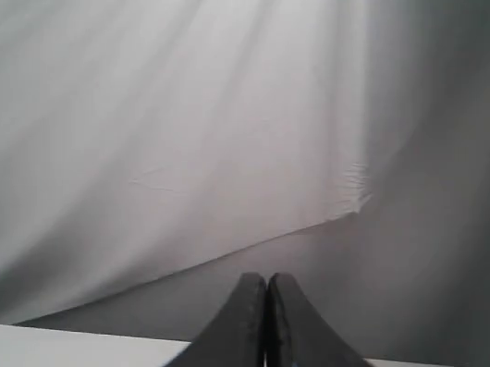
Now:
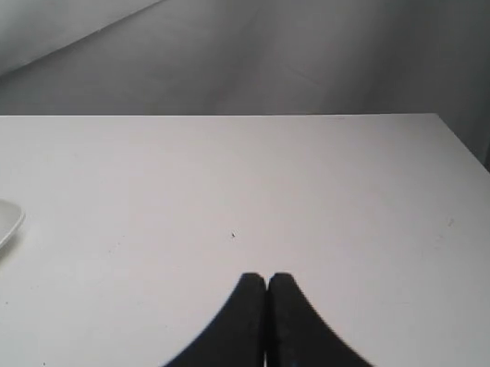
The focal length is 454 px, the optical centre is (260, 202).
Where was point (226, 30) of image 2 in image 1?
[319, 264]
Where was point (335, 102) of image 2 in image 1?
[417, 331]
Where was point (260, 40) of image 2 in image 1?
[348, 274]
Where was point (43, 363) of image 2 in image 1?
out of view
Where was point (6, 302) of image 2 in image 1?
out of view
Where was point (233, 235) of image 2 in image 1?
out of view
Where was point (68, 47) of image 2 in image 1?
[190, 269]
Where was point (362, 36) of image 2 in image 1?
[443, 279]
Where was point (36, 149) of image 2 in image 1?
out of view
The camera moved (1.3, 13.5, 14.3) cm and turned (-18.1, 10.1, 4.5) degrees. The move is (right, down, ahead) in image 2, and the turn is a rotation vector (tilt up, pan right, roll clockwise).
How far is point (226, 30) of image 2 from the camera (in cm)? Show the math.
In image 1: (319, 264)
Lens distortion: small
Without the rotation = (319, 264) rotated by (18.1, -10.1, -4.5) degrees = (237, 117)
Disparity in y = 117 - 30 = 87 px
Pixels from centre = 117 - 202 = -85 px
Depth = (focal length * move down - pixels from centre * move ahead) / disparity = (454 * 13.5 - (-85) * 14.3) / 87 = (6129 - (-1215.5)) / 87 = 7344.5 / 87 = 84.4 cm
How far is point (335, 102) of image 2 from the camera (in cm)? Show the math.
In image 1: (417, 331)
Lens distortion: small
Without the rotation = (417, 331) rotated by (18.1, -10.1, -4.5) degrees = (331, 173)
Disparity in y = 173 - 102 = 71 px
Pixels from centre = 173 - 202 = -29 px
Depth = (focal length * move down - pixels from centre * move ahead) / disparity = (454 * 13.5 - (-29) * 14.3) / 71 = (6129 - (-414.7)) / 71 = 6543.7 / 71 = 92.2 cm
